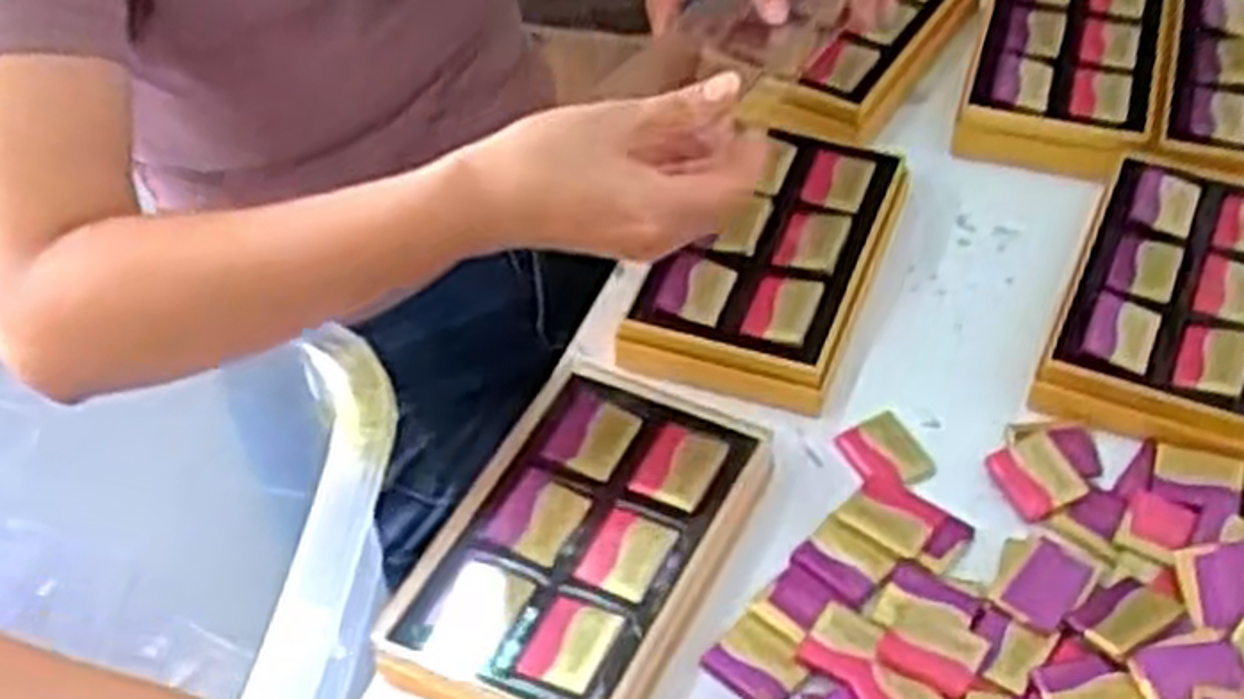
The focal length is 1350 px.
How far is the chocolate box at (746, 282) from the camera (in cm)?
67.5
